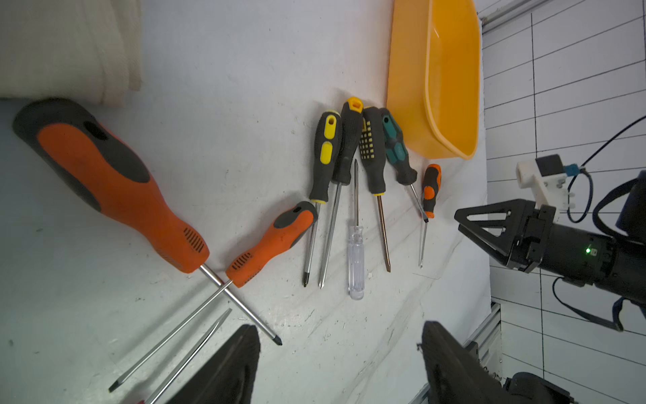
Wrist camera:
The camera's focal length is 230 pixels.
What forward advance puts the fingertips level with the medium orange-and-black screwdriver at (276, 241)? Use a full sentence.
To be level with the medium orange-and-black screwdriver at (276, 241), the gripper must still advance 8.2 cm.
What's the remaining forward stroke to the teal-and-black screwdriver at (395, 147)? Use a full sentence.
The gripper's remaining advance to be level with the teal-and-black screwdriver at (395, 147) is 21.5 cm.
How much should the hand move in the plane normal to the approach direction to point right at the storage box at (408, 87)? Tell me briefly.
Go 9.4 cm right and 8.1 cm up.
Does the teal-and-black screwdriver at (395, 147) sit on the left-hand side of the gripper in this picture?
no
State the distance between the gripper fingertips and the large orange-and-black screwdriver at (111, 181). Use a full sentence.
The straight-line distance between the gripper tips and the large orange-and-black screwdriver at (111, 181) is 12.3 cm.
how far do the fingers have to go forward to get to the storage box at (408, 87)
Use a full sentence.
In the pointing direction, the distance still to close between the jaws and the storage box at (408, 87) is 24.5 cm.
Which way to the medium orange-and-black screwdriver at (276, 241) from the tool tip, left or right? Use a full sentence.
The lateral correction needed for the medium orange-and-black screwdriver at (276, 241) is to the left.
